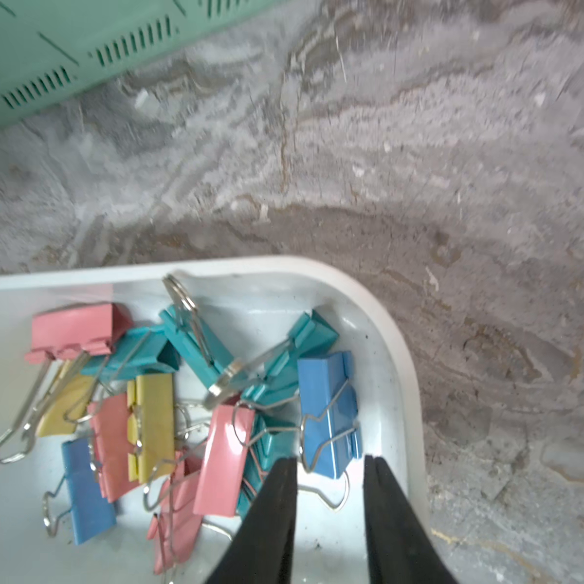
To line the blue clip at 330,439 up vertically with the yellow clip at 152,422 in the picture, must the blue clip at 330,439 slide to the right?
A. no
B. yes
A
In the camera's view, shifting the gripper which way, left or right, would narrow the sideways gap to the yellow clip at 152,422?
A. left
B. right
A
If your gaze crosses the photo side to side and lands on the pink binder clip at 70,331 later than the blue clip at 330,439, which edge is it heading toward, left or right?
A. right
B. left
B
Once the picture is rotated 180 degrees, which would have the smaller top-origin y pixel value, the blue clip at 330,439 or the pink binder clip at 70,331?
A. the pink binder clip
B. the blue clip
B
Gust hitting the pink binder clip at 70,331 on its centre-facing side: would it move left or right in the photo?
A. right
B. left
B
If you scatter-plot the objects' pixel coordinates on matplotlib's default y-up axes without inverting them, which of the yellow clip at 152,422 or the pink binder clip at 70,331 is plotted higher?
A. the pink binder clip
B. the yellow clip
B
